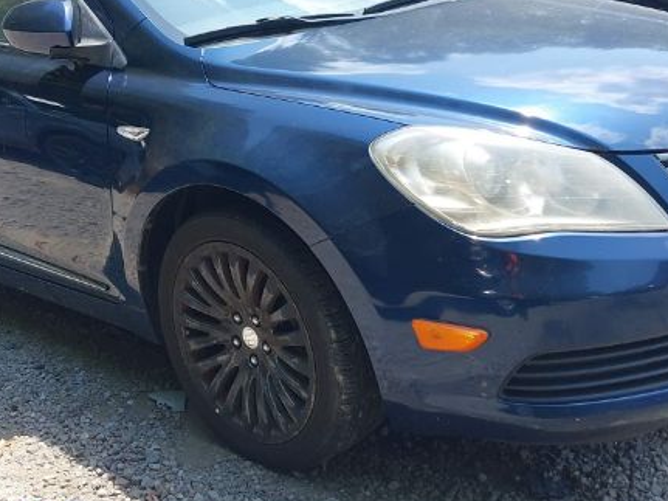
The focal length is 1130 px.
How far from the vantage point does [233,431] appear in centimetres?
335

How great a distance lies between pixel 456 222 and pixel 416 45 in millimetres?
831

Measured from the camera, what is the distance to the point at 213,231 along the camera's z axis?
3151mm

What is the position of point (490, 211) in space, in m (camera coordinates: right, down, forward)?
(0.37, -0.10, 2.76)

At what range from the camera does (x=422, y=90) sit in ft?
9.90

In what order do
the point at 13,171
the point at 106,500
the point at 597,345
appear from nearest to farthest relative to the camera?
the point at 597,345 < the point at 106,500 < the point at 13,171

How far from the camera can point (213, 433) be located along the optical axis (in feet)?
11.4

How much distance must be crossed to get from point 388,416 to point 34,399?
1486 mm

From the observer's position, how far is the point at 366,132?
289 centimetres

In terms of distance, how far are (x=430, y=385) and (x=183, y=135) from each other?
1008 mm

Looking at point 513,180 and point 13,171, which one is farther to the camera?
point 13,171

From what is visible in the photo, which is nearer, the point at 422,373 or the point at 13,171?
the point at 422,373

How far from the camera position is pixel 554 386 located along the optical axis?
2818mm

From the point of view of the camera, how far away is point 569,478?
126 inches

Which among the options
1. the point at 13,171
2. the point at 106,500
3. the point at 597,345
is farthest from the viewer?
the point at 13,171

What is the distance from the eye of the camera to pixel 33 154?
12.3 ft

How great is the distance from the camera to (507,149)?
2.81 m

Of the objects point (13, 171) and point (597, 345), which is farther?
point (13, 171)

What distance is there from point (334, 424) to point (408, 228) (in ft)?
1.96

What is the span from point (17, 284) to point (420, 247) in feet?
6.19

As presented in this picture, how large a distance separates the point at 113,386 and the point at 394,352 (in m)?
1.45

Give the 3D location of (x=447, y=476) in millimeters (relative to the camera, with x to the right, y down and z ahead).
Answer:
(314, 631, 3261)

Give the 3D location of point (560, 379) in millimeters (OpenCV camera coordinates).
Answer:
(545, 308, 2819)
